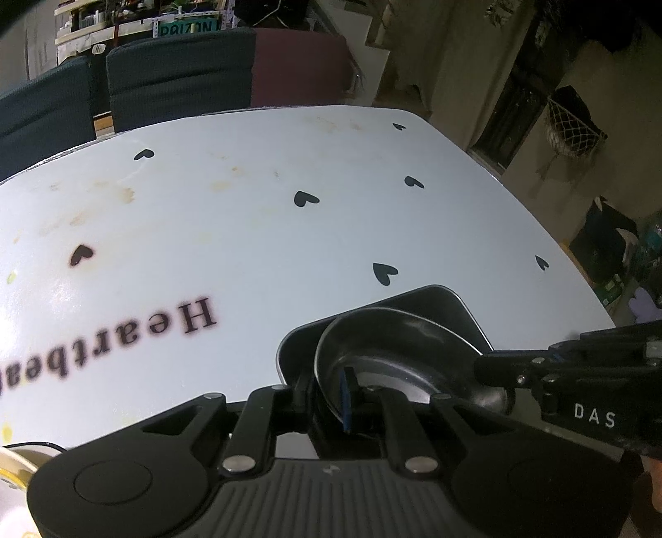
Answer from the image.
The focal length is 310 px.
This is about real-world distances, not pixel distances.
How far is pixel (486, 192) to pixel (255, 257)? 37.4 centimetres
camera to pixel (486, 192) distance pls 42.0 centimetres
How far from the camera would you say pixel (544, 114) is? 151.9 centimetres
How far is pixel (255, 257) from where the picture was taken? 25.7 centimetres
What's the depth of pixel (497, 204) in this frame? 40.6 centimetres
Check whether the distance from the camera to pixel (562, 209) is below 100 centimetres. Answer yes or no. no
